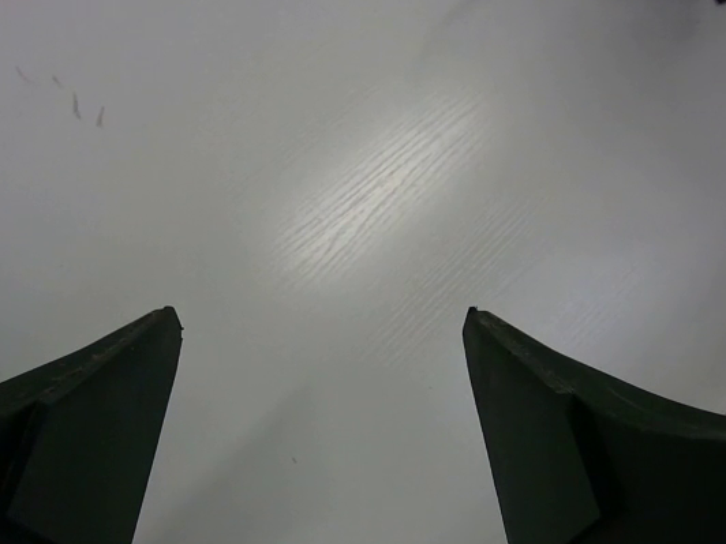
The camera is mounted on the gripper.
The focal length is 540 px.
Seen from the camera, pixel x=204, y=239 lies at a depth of 35.1 cm.
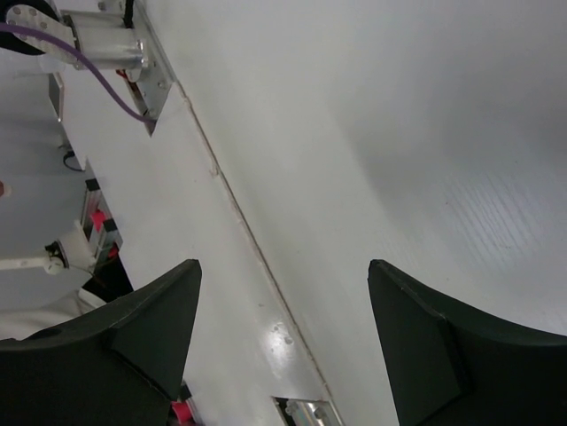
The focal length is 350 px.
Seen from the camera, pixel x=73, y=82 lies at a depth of 74.7 cm.
